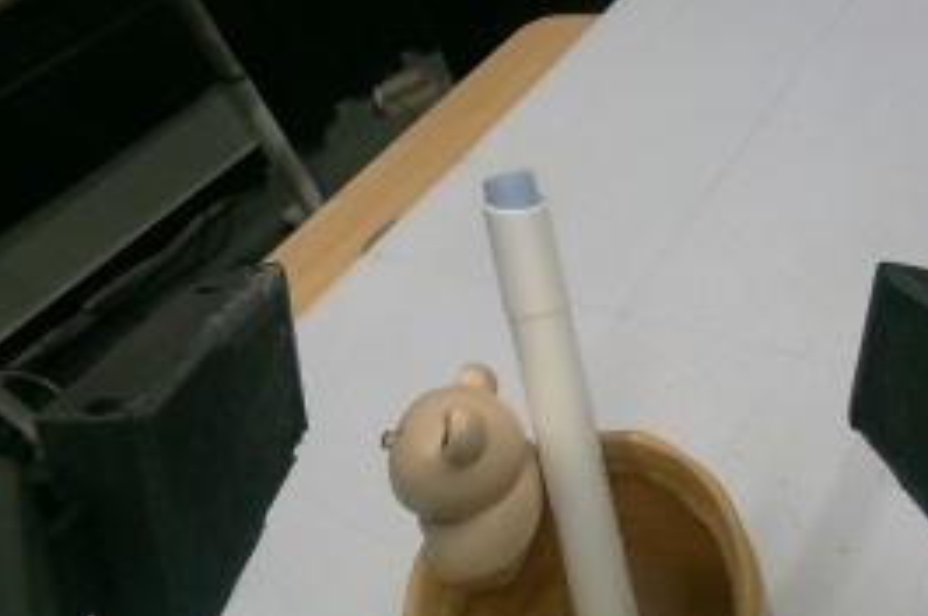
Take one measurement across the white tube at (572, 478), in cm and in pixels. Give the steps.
True size: about 1.2 cm
Opposite edges: (547, 484), (605, 471)
Apparent size = sqrt((605 - 547)^2 + (484 - 471)^2) = 59 px
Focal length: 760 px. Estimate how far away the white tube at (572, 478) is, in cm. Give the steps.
Distance = focal length * true size / apparent size = 760 * 1.2 / 59 = 15.5 cm
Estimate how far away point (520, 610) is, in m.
0.186
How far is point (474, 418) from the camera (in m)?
0.133
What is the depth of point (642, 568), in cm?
18.9
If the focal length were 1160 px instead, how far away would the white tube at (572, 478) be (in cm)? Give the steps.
Distance = focal length * true size / apparent size = 1160 * 1.2 / 59 = 23.6 cm
